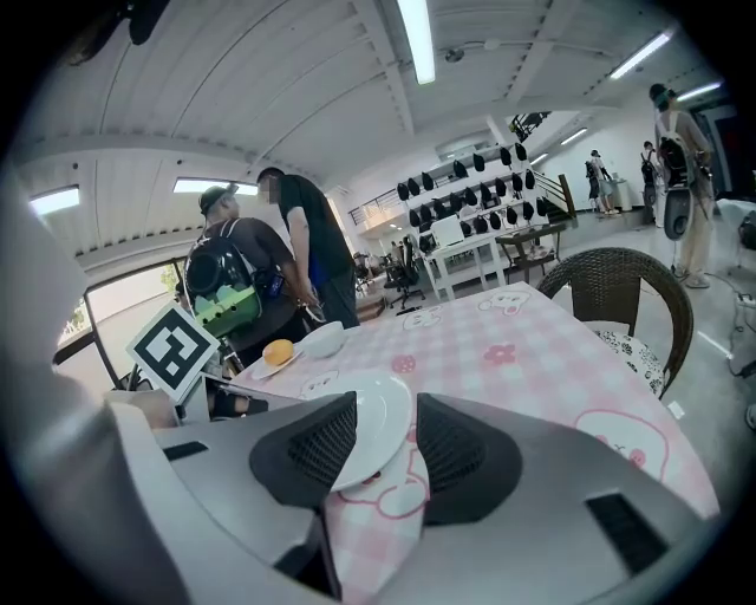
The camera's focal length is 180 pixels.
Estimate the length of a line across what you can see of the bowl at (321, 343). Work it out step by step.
True size ≈ 9.2 cm
Opposite edges: (305, 353), (344, 330)
Size in pixels = √((344 - 305)² + (353 - 330)²) = 45 px
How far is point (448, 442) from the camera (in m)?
0.071
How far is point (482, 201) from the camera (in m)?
2.198
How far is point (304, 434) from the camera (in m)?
0.061
